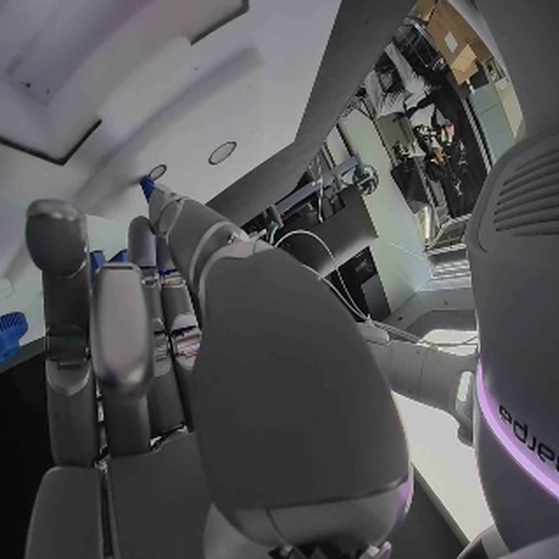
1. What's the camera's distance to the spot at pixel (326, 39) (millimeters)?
114 millimeters
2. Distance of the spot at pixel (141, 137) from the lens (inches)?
3.3 inches
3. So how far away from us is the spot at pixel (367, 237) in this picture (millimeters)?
1608 millimeters
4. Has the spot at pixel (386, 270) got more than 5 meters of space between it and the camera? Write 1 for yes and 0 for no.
0
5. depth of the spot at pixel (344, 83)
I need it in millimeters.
194 millimeters
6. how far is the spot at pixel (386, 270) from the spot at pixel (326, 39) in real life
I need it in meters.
3.808 meters
